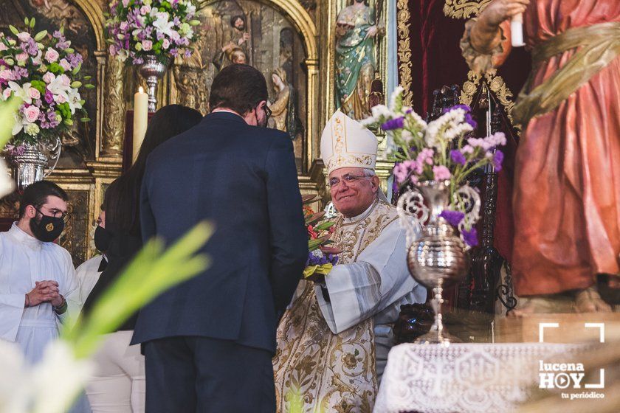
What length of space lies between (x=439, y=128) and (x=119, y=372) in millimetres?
1576

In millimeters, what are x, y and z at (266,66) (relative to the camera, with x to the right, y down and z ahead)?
(-406, -1314, 7496)

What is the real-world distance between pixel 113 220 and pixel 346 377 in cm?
141

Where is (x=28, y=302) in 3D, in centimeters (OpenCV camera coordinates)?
(-160, 54, 453)

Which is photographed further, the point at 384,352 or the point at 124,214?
the point at 384,352

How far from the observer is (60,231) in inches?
189

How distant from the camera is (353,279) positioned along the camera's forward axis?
3.67 meters

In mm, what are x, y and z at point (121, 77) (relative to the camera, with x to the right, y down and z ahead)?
(-1719, -1181, 7273)

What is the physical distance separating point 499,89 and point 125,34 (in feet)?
8.87

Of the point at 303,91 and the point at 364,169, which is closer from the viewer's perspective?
the point at 364,169

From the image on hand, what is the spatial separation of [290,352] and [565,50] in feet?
6.41

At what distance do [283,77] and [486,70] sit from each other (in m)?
4.22

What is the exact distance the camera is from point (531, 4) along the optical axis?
3.35 meters

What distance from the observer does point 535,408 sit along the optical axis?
1.23 meters

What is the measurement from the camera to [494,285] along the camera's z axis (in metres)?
4.49

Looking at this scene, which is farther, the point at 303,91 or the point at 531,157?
the point at 303,91

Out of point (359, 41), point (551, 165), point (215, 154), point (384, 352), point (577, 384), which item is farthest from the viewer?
point (359, 41)

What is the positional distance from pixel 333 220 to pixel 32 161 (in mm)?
2506

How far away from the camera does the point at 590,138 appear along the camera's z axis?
312 centimetres

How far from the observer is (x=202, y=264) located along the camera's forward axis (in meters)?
0.44

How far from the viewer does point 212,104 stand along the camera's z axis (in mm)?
2801

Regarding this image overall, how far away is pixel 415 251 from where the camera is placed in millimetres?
2809

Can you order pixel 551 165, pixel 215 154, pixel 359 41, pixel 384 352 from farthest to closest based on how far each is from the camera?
pixel 359 41
pixel 384 352
pixel 551 165
pixel 215 154
